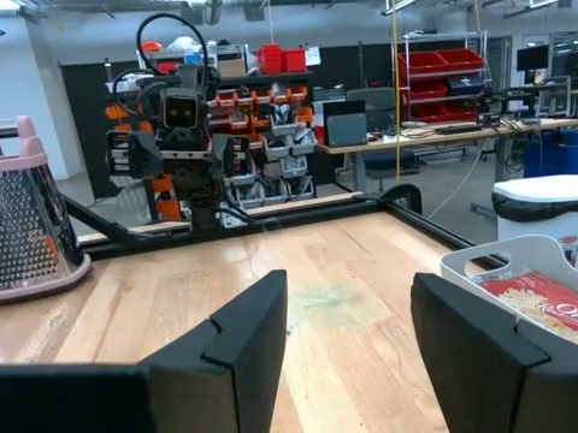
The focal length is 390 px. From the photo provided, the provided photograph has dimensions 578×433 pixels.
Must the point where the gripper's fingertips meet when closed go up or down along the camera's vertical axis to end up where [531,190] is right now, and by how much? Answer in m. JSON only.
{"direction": "up", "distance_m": 0.128}

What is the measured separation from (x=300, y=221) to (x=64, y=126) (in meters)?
4.49

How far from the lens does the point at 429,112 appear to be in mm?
3935

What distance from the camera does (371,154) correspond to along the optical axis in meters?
2.65

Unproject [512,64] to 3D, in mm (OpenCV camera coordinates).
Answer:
(2764, -1884, 4688)

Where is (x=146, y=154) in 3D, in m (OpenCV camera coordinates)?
(-0.174, -0.076, 0.492)

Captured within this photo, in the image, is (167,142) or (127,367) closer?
(127,367)

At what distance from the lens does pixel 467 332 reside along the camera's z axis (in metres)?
0.07

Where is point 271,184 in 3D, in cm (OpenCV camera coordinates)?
(-10.0, -19.1, 236.9)

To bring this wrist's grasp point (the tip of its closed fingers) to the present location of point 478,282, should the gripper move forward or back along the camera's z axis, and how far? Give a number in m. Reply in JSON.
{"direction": "forward", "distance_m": 0.278}

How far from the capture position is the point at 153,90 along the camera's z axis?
561mm

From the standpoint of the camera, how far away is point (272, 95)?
7.070ft

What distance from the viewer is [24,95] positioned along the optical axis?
4.31 metres

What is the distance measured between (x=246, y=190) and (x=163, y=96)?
1.82 m

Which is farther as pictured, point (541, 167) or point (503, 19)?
point (503, 19)

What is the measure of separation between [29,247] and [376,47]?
447.1 centimetres

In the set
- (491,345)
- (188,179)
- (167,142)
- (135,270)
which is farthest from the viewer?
(188,179)

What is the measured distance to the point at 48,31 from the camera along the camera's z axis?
432.6 cm

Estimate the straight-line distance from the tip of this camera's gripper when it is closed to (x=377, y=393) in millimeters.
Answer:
257

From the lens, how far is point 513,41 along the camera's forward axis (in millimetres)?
4624

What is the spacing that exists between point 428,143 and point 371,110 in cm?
39.9

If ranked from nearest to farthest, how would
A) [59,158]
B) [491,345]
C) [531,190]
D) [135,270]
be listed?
[491,345]
[135,270]
[531,190]
[59,158]

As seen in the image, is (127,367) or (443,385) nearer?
(127,367)

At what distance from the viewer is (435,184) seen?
3713 millimetres

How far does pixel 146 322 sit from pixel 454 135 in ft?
7.51

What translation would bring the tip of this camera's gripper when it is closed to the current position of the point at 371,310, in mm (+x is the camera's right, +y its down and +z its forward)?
(79, 89, 339)

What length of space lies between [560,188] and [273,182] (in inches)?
57.70
